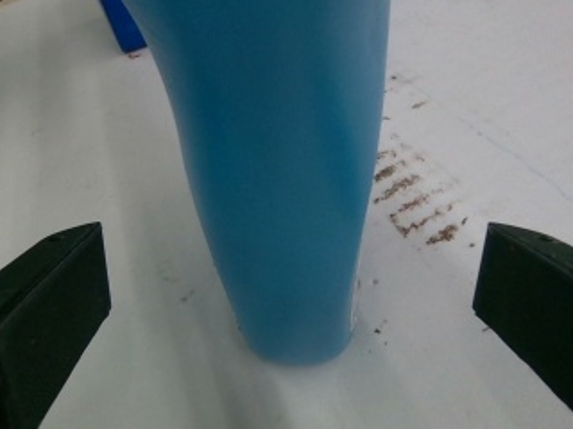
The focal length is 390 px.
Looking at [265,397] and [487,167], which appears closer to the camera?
[265,397]

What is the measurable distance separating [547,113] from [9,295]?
262 mm

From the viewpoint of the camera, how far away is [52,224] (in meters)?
0.20

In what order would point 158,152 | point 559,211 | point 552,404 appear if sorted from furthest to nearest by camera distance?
point 158,152 → point 559,211 → point 552,404

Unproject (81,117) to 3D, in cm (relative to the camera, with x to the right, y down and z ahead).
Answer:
(-14.6, -7.0, 26.4)

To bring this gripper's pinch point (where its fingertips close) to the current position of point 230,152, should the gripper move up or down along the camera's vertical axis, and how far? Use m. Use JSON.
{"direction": "up", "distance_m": 0.018}

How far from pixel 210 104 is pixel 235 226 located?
0.097 ft

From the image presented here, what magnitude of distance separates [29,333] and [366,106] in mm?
70

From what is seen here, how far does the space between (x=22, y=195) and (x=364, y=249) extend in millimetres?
200

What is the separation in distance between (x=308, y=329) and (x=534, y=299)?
6.0cm

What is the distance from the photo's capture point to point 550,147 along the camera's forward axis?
0.21 meters

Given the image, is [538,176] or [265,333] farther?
[538,176]

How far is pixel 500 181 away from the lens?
7.85 inches

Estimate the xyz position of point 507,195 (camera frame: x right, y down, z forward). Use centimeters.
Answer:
(10.5, -0.9, 19.4)

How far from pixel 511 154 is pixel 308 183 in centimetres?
17.6

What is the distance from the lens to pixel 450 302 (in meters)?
0.16

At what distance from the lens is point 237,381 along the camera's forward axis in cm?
14.9

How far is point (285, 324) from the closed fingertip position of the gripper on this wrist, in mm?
26

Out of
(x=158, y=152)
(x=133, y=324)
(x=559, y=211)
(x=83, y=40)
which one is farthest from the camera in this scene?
(x=83, y=40)

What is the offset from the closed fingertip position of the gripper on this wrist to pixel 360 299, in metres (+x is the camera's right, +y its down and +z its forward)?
(0.032, 0.029, 0.054)

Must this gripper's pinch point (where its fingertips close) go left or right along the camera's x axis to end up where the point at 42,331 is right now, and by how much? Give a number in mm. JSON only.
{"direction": "left", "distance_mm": 41}

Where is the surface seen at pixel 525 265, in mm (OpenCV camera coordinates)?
(49, 10, 84)

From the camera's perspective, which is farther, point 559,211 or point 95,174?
point 95,174

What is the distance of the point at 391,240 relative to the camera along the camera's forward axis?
18.3 centimetres

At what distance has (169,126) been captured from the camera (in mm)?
249

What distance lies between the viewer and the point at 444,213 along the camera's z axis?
190 millimetres

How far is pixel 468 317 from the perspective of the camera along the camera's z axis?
0.521ft
